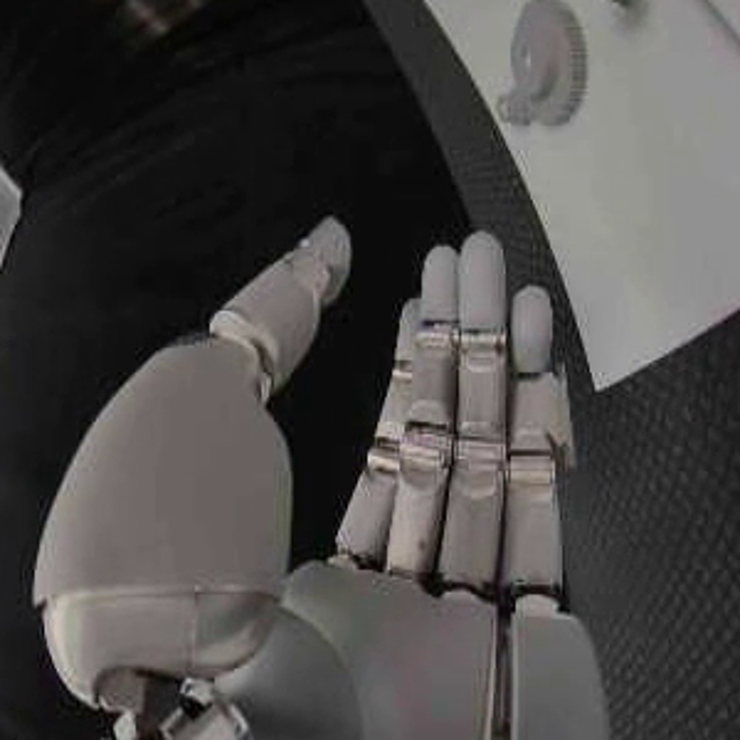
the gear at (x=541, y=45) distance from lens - 14.4 cm
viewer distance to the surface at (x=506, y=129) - 23.5 cm
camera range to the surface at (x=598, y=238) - 16.9 cm
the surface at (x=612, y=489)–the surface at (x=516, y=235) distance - 18.6 cm
